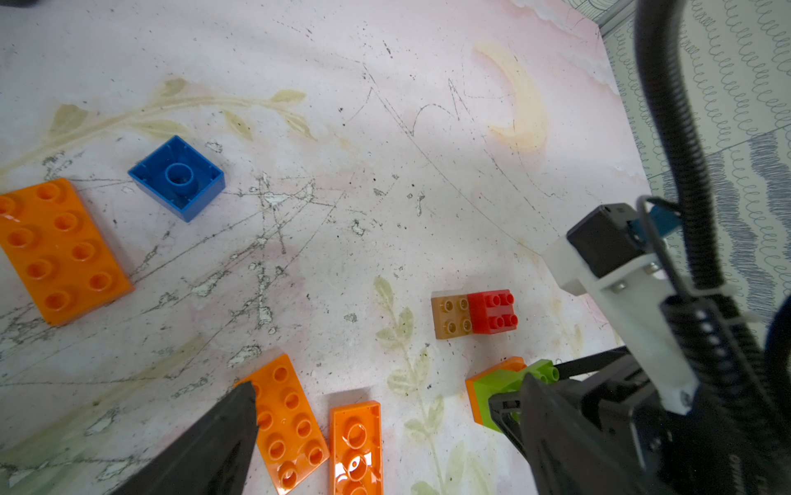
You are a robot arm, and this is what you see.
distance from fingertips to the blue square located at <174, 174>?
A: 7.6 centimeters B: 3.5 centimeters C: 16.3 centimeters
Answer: C
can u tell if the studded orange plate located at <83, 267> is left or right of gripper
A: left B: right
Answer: A
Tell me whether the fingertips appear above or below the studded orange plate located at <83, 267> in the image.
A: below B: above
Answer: A
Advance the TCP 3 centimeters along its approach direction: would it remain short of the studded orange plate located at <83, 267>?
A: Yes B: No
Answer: A
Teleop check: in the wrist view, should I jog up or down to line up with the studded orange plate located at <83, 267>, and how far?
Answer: up 1.6 centimeters
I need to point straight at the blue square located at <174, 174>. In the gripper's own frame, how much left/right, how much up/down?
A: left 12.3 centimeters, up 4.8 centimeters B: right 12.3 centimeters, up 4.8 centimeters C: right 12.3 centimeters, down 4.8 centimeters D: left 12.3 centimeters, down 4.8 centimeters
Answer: A
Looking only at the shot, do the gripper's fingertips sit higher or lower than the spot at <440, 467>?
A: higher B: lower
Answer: A
